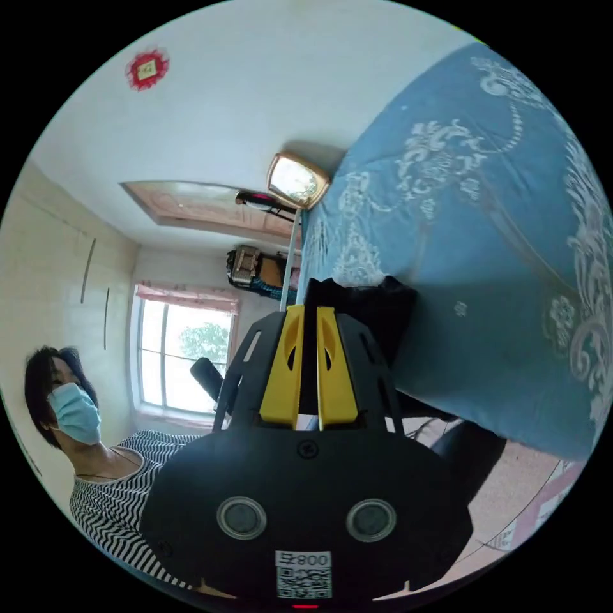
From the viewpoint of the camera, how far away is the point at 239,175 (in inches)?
46.87

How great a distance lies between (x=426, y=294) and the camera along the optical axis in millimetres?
374

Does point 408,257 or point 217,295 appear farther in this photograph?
point 217,295

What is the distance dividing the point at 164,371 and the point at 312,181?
4981mm

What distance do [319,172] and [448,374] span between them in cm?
130.3

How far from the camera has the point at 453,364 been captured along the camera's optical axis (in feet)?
0.92

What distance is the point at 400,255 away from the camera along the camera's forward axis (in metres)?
0.47

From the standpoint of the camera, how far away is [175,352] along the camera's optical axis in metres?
3.55

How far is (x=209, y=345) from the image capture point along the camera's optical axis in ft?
12.46

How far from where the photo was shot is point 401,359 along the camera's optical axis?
0.41m

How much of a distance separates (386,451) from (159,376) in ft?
17.68

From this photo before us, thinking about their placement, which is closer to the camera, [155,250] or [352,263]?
[352,263]

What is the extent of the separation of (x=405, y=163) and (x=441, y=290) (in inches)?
18.34

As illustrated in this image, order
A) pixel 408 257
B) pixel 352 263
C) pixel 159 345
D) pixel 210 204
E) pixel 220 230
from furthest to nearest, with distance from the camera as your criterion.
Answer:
1. pixel 159 345
2. pixel 220 230
3. pixel 210 204
4. pixel 352 263
5. pixel 408 257

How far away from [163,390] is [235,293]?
3255 millimetres

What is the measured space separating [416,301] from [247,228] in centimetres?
271.0

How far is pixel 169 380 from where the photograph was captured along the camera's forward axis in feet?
11.47

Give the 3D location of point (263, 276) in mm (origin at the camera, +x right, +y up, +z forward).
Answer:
(-827, 621, 3087)

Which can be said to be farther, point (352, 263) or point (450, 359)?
point (352, 263)

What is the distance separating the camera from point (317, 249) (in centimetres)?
114.3

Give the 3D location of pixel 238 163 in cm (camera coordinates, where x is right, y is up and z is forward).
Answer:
(-55.1, 113.8, 104.2)

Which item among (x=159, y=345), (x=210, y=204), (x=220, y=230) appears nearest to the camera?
(x=210, y=204)

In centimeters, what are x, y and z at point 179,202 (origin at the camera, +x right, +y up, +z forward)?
(-163.1, 135.6, 163.8)
